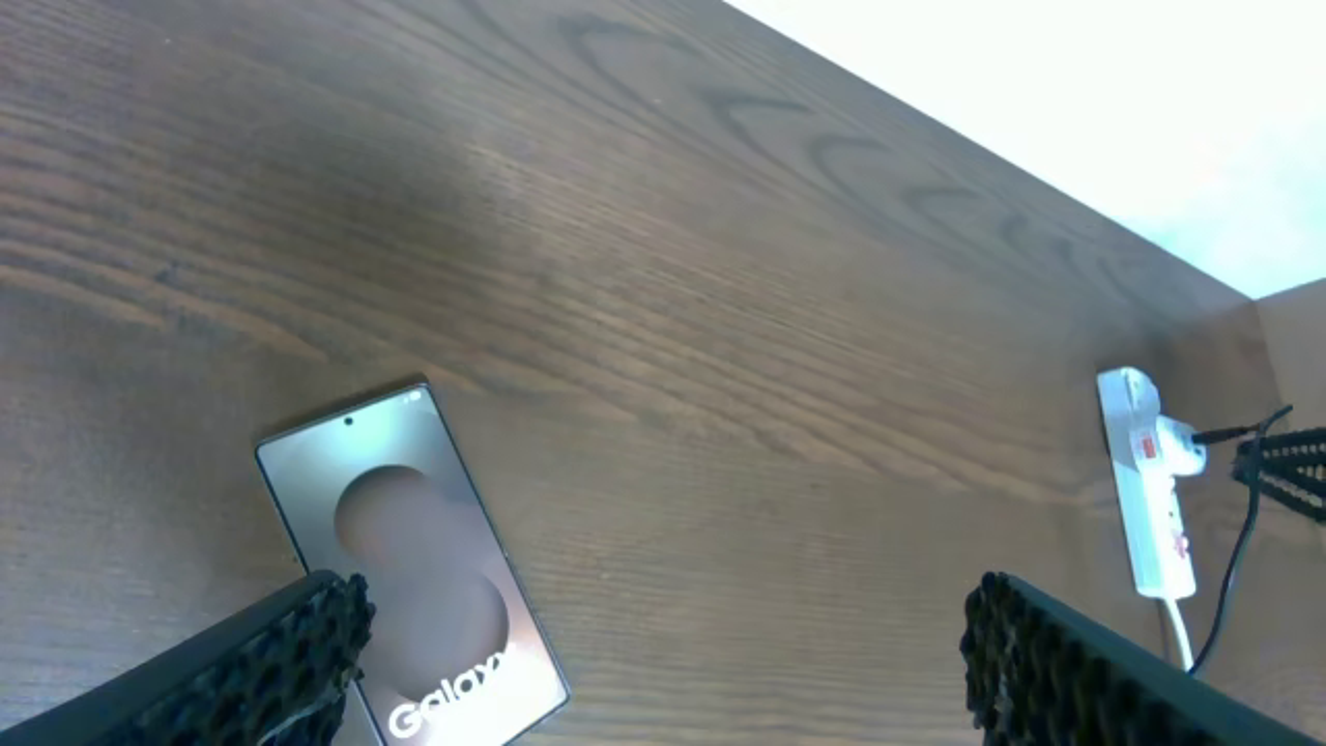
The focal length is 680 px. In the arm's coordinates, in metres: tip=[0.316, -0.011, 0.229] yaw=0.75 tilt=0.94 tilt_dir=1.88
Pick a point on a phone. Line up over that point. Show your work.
Phone: at (463, 684)
Going straight down, the gripper lands at: (388, 621)
Gap right in the image ≈ 0.034 m
Gap up in the image ≈ -0.025 m
Image right, in the arm's axes = (cos(yaw), sin(yaw)) = (cos(0.75), sin(0.75)) = (0.732, 0.682)
Image up, in the arm's axes = (-sin(yaw), cos(yaw)) = (-0.682, 0.732)
Move = gap right × image right + gap up × image up = 0.034 × (0.732, 0.682) + (-0.025) × (-0.682, 0.732) = (0.042, 0.005) m
Goal = tip + move = (0.316, -0.011) + (0.042, 0.005) = (0.358, -0.006) m
Length of the move = √(0.042² + 0.005²) = 0.042 m
Already lined up (within 0.02 m)? 0.042 ≥ 0.02, so no
